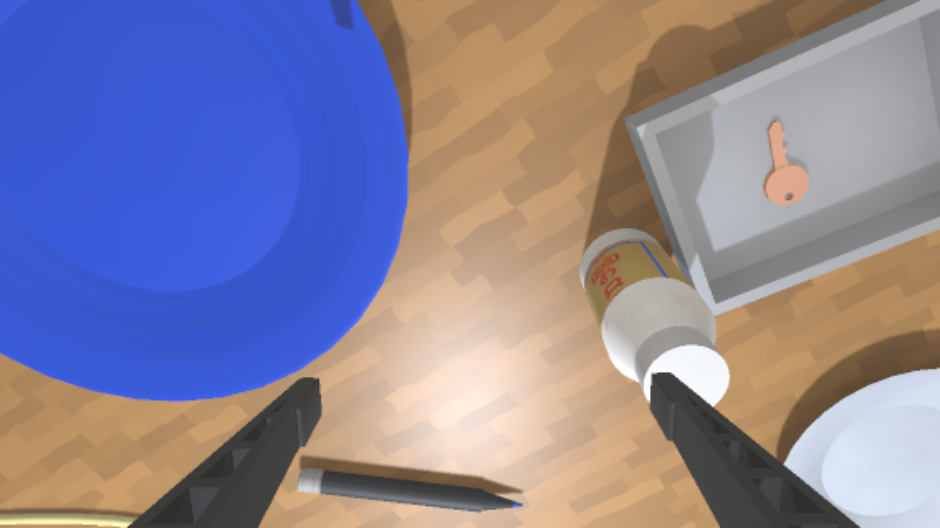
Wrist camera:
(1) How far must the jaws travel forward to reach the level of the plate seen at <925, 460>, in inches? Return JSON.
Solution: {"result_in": 5.3}
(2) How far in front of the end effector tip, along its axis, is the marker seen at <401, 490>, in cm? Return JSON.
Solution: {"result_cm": 13.1}
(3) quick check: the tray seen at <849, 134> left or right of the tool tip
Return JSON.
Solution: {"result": "right"}
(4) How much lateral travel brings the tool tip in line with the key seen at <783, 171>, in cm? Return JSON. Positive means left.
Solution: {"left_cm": -14.1}
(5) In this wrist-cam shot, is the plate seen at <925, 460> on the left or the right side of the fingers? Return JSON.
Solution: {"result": "right"}
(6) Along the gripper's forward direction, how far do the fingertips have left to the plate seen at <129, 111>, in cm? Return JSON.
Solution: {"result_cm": 10.6}
